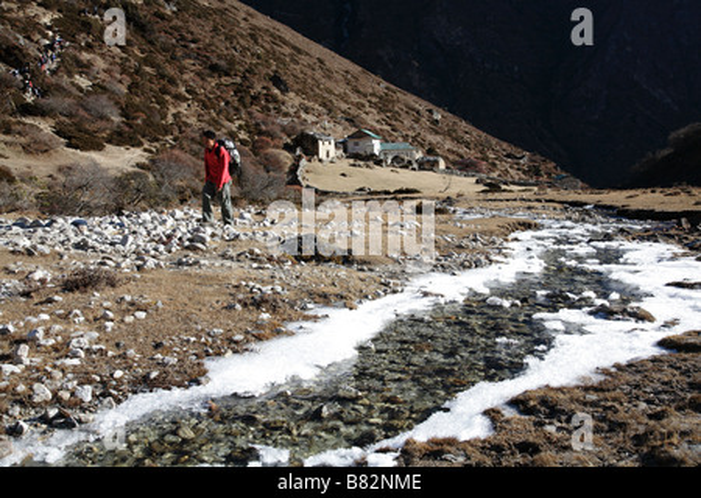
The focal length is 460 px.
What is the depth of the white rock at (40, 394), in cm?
428.9
